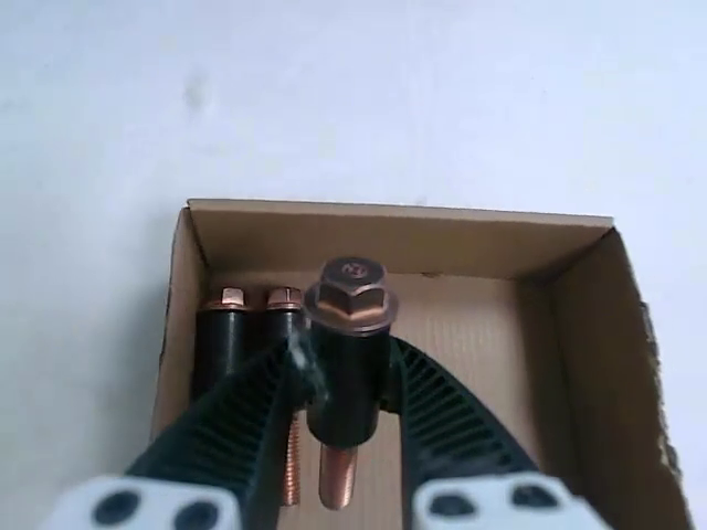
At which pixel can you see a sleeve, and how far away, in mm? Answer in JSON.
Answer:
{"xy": [348, 387], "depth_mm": 118}

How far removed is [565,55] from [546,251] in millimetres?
147

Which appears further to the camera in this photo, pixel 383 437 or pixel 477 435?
pixel 383 437

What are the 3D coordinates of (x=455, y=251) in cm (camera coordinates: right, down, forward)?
(3.5, -0.5, 19.0)

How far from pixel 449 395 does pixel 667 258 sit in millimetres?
187

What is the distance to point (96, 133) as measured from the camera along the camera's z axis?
21.8 cm

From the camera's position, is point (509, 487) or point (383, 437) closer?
point (509, 487)

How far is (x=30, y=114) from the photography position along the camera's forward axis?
0.216m

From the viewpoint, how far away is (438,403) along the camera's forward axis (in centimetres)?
10.3

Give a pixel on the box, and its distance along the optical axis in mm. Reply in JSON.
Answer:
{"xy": [398, 236], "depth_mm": 176}

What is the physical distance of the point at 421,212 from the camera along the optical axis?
0.536 feet

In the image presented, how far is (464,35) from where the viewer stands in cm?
27.2

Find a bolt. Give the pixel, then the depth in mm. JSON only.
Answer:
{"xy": [351, 301], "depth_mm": 109}

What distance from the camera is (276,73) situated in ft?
0.797

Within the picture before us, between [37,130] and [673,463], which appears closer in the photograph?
[673,463]

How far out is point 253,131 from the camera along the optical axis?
0.229 metres

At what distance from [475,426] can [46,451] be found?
0.157m

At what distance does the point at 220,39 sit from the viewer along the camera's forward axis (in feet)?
0.806

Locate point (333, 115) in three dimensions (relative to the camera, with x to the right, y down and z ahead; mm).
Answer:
(-15, -72, 239)

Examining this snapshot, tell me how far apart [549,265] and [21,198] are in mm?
217
